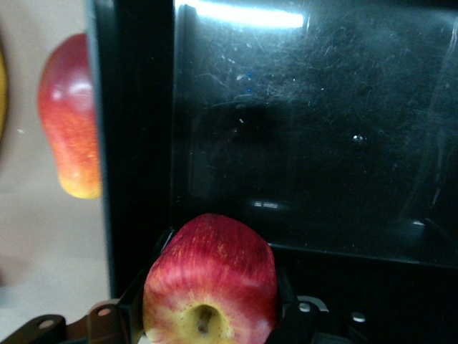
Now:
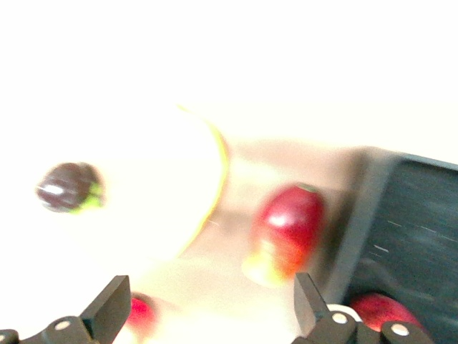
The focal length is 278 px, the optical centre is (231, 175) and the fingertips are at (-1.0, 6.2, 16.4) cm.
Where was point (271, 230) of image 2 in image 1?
[52, 108]
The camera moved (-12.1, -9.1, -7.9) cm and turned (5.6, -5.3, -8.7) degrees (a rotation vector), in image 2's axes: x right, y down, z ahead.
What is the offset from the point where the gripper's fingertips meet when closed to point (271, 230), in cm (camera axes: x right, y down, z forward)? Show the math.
Same point in image 1: (52, 108)
Lens distortion: small
Without the rotation = (52, 108) rotated by (-5.6, 5.3, 8.7) degrees = (99, 116)
Parallax in x = 99 − 271 = -172 px
Pixels from centre = 99 − 231 = -132 px
Depth = (focal length × move right − pixels from centre × move ahead) / parallax = (278 × (-12.1) − (-132) × (-7.9)) / (-172) = (-3363.8 − 1042.8) / (-172) = -4406.6 / (-172) = 25.6 cm
Right of the camera = (x − centre x) × depth / focal length = (271 − 231) × 25.6 / 278 = 3.7 cm
Down from the camera = (y − centre y) × depth / focal length = (230 − 175) × 25.6 / 278 = 5.1 cm
From the fingertips = (right, down, depth) − fingertips = (3.7, 5.1, 25.6) − (-1.0, 6.2, 16.4) = (4.7, -1.1, 9.2) cm
Is that point where the fingertips would close? no
